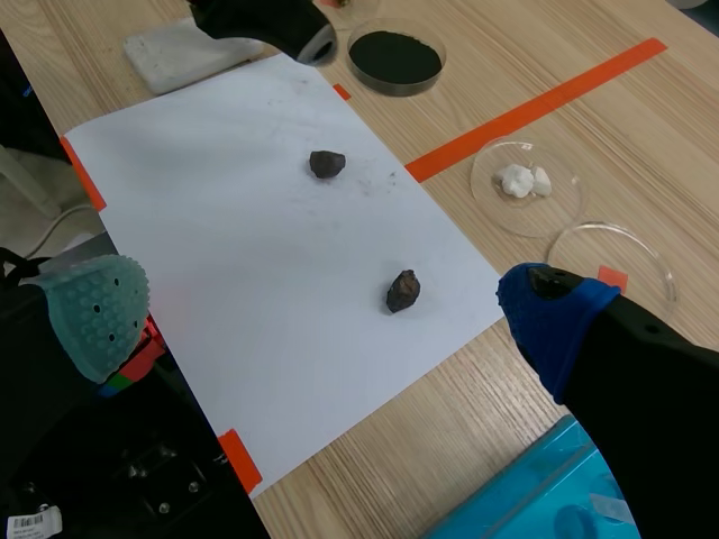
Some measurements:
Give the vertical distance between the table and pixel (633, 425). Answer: It's 20 cm up.
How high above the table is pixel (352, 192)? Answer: Its height is 0 cm.
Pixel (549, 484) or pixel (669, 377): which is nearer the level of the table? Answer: It's pixel (549, 484).
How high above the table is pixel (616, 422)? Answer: It's 20 cm up.
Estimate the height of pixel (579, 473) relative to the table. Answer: It's 2 cm up.
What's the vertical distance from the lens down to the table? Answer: It's 28 cm up.
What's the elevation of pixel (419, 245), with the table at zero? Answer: Its height is 0 cm.
